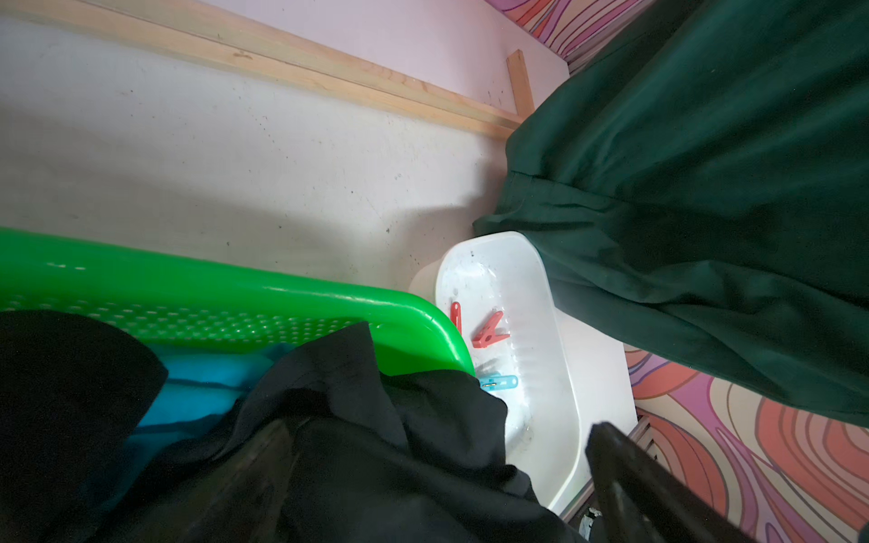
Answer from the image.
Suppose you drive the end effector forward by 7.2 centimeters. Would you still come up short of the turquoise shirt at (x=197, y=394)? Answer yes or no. no
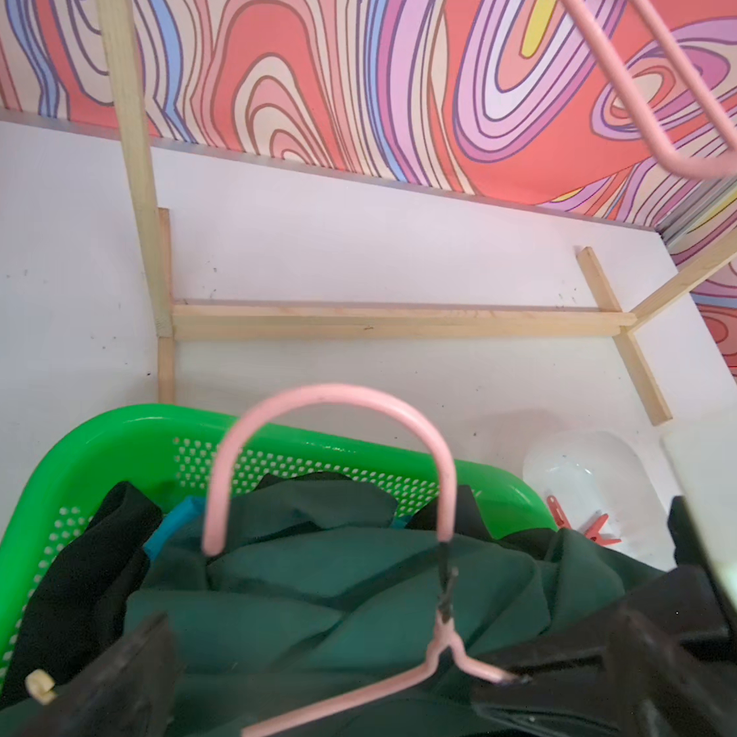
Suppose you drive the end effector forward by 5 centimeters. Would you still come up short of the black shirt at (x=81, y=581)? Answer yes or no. yes
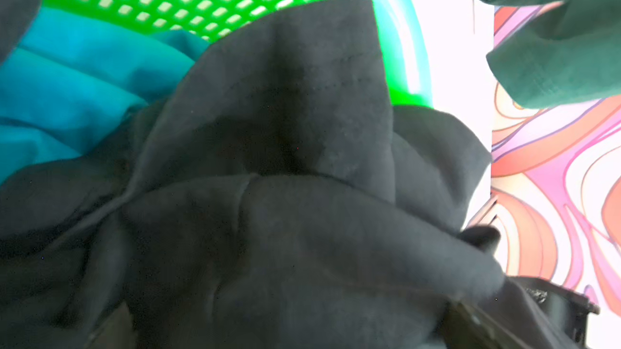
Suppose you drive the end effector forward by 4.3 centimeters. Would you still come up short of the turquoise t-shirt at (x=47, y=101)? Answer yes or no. no
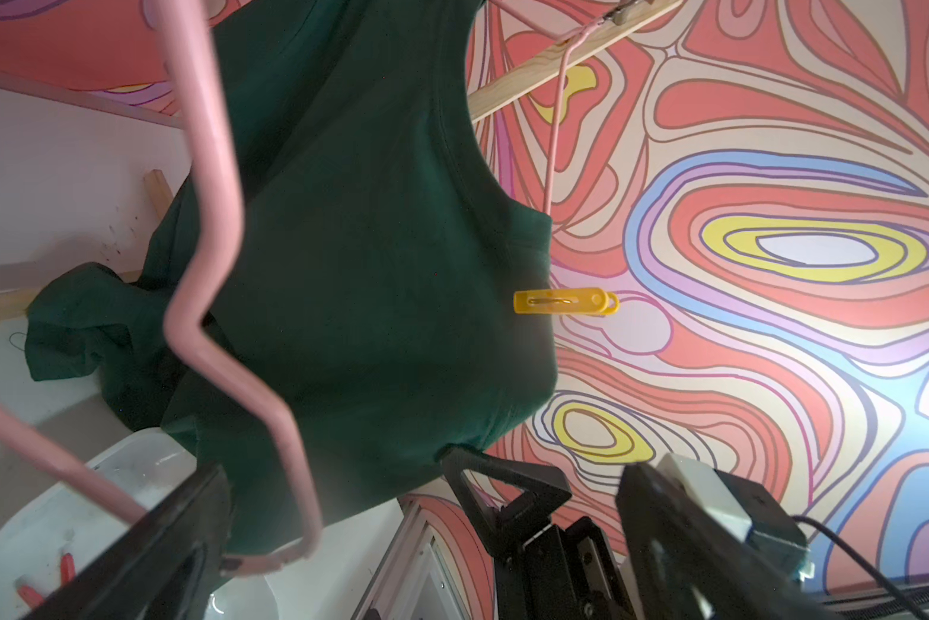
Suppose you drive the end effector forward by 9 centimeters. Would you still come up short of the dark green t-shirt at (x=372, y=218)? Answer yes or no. yes
